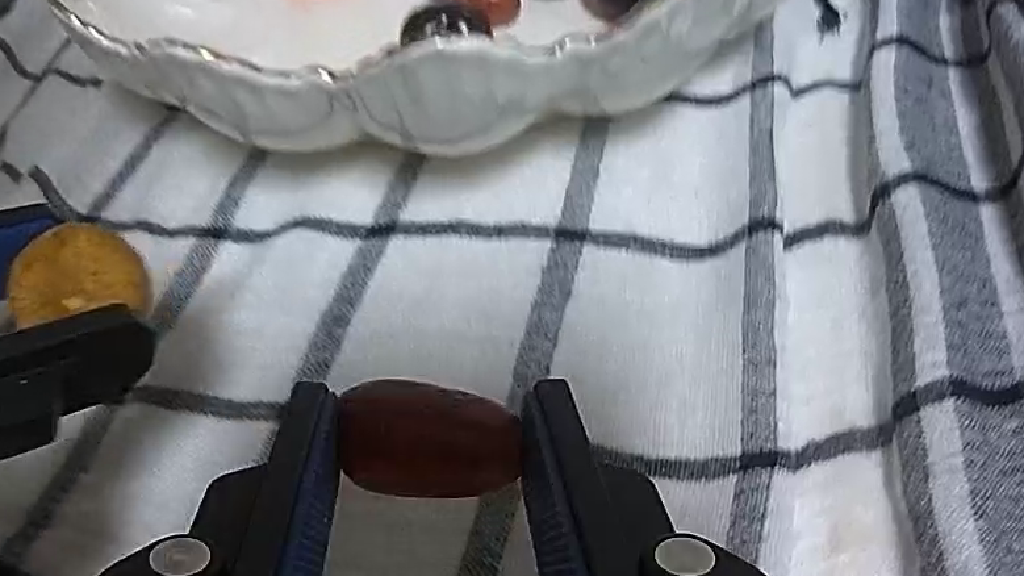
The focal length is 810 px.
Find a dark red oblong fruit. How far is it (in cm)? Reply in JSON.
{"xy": [429, 438], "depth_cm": 11.5}
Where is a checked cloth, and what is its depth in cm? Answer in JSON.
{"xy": [680, 201], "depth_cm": 21.7}
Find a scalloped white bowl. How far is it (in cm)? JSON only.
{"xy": [285, 83], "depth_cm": 18.5}
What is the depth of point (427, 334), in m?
0.201
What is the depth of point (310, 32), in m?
0.299
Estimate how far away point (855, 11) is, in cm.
26.2
